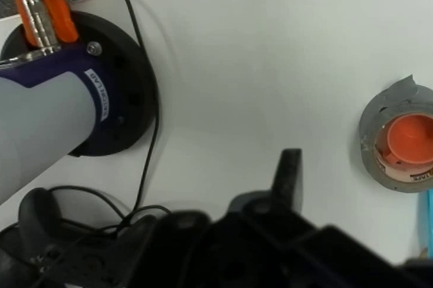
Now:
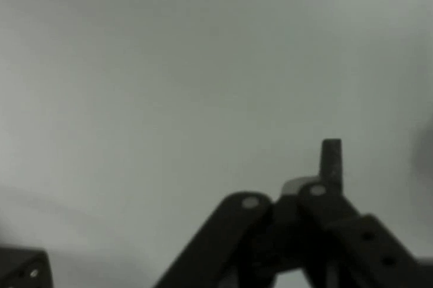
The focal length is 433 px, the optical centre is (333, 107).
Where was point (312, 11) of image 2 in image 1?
[308, 109]
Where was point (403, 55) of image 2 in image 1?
[345, 119]
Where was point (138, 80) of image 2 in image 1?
[245, 144]
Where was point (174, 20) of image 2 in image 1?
[257, 120]
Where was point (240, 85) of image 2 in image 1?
[285, 139]
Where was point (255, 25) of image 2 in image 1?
[288, 117]
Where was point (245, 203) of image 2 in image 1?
on the gripper
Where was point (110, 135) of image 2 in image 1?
[235, 167]
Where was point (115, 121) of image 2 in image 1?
[237, 161]
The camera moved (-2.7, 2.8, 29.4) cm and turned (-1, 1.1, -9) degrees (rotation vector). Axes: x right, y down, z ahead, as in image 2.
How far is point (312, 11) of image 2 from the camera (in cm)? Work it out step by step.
Same point in image 1: (308, 109)
Lens distortion: small
With the camera's turn undone = (308, 109) rotated by (1, -1.1, 9) degrees = (300, 97)
Shift in y = 97 - 11 = 86 px
Pixels from centre = 97 - 107 = -10 px
Depth = (focal length * move down - pixels from centre * move ahead) / shift = (433 * 2.8 - (-10) * 29.4) / 86 = (1212.4 - (-294)) / 86 = 1506.4 / 86 = 17.5 cm
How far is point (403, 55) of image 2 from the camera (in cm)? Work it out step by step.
Same point in image 1: (345, 119)
Lens distortion: small
With the camera's turn undone = (345, 119) rotated by (1, -1.1, 9) degrees = (335, 113)
Shift in x = 335 - 403 = -68 px
Pixels from centre = 335 - 333 = 2 px
Depth = (focal length * move right - pixels from centre * move ahead) / shift = (433 * (-2.7) - 2 * 29.4) / (-68) = (-1169.1 - 58.8) / (-68) = -1227.9 / (-68) = 18.1 cm
